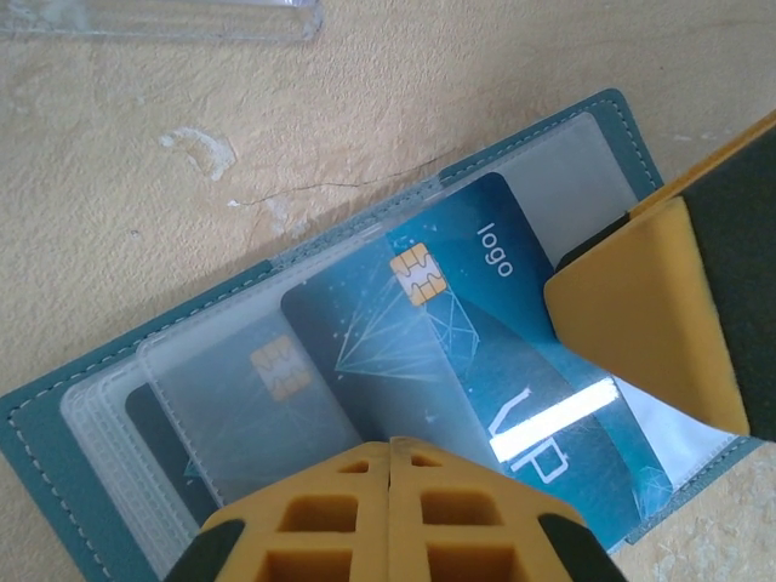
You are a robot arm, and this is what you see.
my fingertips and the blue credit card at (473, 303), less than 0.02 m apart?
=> Nope.
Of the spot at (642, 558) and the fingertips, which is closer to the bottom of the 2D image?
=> The spot at (642, 558).
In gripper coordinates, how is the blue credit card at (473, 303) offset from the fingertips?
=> 0.018 m right; 0.025 m up; 0.019 m forward.
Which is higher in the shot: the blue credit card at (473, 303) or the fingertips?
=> The blue credit card at (473, 303).
